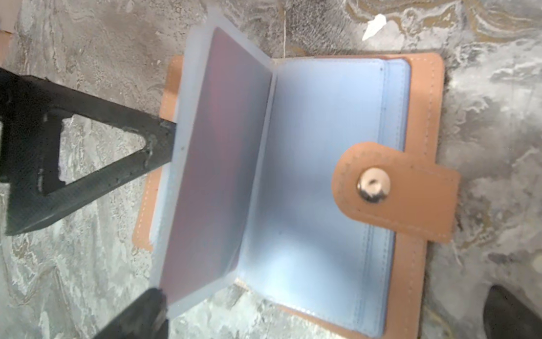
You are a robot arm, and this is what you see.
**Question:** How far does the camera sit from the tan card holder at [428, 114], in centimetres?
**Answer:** approximately 11 centimetres

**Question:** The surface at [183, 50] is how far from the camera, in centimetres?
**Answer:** approximately 22 centimetres

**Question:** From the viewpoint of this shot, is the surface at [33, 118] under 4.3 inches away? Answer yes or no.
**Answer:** no

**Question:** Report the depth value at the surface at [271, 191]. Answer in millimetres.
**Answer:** approximately 148 millimetres

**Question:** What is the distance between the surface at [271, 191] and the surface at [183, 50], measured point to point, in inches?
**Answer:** approximately 5 inches

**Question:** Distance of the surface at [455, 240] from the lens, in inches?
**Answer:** approximately 4 inches

